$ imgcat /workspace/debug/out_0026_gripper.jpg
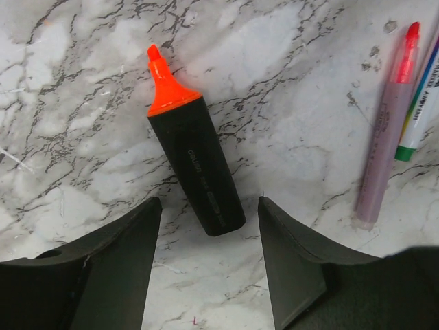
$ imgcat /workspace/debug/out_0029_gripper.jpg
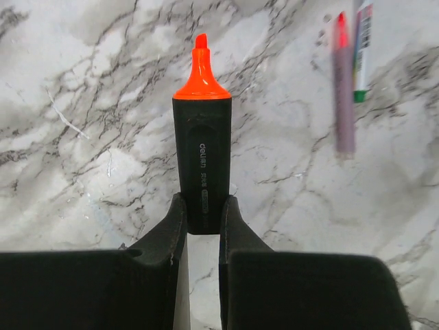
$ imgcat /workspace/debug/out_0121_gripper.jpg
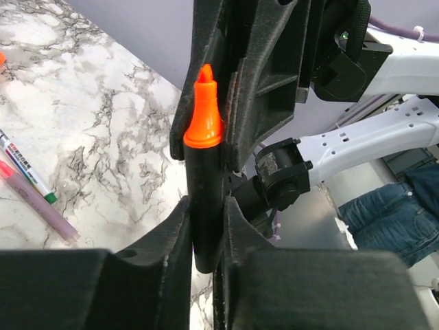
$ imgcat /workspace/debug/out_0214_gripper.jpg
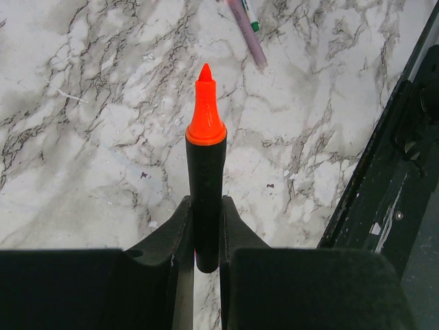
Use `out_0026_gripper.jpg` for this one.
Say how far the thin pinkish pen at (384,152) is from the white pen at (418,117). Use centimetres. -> 2.2 cm
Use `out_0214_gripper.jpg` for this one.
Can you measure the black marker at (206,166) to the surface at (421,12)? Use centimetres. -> 52.4 cm
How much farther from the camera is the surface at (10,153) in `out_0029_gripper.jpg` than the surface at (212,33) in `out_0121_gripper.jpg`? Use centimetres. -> 6.0 cm
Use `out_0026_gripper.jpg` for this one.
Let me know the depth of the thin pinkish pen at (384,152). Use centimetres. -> 13.7 cm
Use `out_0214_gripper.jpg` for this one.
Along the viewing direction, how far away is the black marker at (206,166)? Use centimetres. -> 10.7 cm
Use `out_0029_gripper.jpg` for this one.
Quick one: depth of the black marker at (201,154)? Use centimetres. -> 12.8 cm
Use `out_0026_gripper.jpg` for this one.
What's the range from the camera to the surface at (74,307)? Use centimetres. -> 6.0 cm
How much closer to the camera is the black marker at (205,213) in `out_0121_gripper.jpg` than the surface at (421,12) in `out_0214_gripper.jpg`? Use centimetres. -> 31.2 cm
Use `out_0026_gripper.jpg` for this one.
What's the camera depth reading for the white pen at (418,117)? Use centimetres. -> 13.1 cm
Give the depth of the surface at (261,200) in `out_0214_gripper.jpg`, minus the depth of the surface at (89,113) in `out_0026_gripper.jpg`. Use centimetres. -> 16.3 cm
